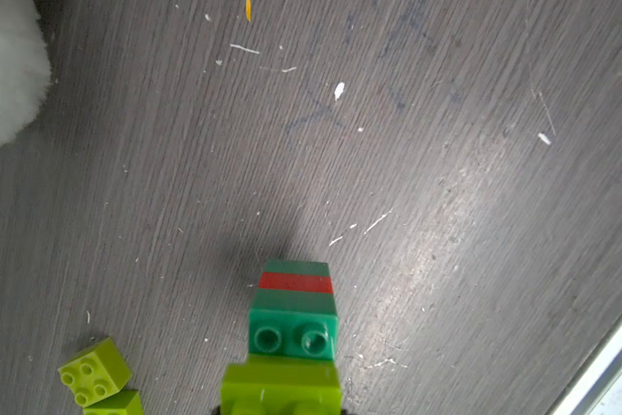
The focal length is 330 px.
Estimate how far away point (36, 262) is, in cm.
22.3
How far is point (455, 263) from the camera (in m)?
0.202
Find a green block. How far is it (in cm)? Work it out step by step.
Location: (94, 375)
Opposite edges: (81, 352), (109, 396)
Apparent size = sqrt((109 - 81)^2 + (396 - 352)^2) = 52 px
Actual size ≈ 3.3 cm
Distance = focal length * actual size / apparent size = 330 * 3.3 / 52 = 20.9 cm
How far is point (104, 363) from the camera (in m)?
0.220
